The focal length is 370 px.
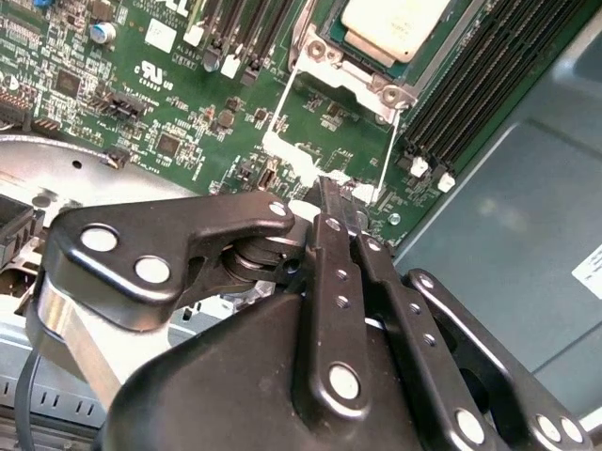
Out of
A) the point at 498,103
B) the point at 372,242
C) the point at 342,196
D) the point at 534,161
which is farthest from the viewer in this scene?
the point at 498,103

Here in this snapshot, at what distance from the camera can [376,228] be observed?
25.1 cm

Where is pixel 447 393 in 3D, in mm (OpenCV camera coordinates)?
(28, 32, 70)

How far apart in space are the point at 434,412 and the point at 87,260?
0.067m

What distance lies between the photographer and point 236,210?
10.2cm

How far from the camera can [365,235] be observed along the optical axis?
131mm

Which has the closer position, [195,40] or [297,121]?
[195,40]

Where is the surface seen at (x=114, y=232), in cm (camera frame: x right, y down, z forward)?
(-3.6, 0.2, 7.2)

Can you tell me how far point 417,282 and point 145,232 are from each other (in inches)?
3.15

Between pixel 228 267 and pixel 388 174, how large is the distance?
0.149 m

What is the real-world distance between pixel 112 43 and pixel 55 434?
221 mm

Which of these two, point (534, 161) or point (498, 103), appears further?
point (498, 103)

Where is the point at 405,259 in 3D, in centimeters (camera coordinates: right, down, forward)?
(7.1, 2.4, 24.8)

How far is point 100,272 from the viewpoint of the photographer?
6.3 centimetres

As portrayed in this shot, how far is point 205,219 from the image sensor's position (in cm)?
9.1

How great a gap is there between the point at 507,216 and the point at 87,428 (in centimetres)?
26.6

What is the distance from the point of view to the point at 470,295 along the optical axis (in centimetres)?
18.6

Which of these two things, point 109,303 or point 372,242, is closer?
point 109,303

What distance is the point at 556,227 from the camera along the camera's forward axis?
0.159m

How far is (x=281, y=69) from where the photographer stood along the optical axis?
19.6cm

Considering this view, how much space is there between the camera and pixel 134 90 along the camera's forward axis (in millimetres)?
199

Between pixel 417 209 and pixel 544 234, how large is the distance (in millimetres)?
88

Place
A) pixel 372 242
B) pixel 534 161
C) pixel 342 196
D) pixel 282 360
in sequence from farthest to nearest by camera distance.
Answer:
1. pixel 534 161
2. pixel 342 196
3. pixel 372 242
4. pixel 282 360
